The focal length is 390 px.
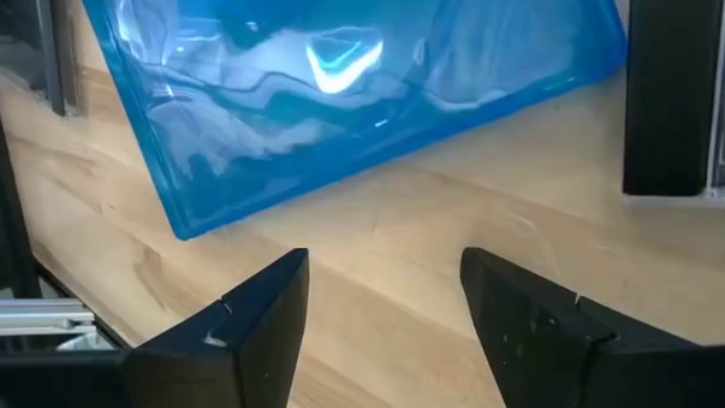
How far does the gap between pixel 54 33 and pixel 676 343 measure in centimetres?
30.0

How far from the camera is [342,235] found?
5.76 inches

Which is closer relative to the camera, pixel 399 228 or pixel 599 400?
pixel 599 400

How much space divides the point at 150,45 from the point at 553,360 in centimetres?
17.3

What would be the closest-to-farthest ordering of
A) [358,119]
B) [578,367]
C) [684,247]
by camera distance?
[578,367]
[684,247]
[358,119]

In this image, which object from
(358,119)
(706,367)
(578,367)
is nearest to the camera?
(706,367)

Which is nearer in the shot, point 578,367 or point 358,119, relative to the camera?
point 578,367

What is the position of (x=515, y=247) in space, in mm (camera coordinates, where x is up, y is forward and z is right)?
(-12, 113, 43)

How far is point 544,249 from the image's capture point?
10.8 centimetres

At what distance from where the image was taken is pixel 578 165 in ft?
0.315

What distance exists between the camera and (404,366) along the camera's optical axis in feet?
0.496

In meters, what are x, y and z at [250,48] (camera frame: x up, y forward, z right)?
(0.052, 0.131, -0.037)

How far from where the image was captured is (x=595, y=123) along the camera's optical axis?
0.296 ft

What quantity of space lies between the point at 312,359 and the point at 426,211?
10.2 centimetres

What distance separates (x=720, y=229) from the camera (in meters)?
0.085

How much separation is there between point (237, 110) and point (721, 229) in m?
0.141

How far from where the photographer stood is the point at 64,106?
24.4 centimetres

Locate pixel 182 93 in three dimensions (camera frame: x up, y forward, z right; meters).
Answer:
(0.043, 0.153, -0.070)

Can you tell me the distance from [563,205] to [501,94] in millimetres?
33

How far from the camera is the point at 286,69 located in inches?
4.97

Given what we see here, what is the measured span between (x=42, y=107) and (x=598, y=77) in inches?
13.01

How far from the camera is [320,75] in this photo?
0.395 feet

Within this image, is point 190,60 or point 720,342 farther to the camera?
point 190,60
